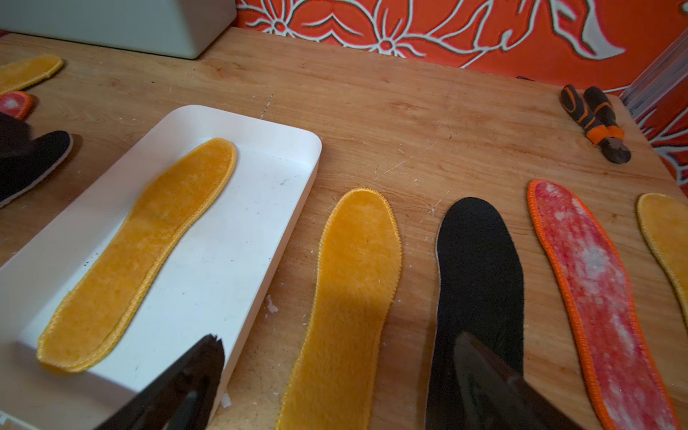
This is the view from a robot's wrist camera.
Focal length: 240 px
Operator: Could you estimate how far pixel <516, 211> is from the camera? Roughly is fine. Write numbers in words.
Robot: Twenty-eight centimetres
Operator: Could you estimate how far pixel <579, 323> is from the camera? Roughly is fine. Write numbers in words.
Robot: Twenty-one centimetres
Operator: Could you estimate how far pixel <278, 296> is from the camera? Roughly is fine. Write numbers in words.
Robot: Twenty-two centimetres
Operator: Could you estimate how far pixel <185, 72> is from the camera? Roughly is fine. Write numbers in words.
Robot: Forty-one centimetres
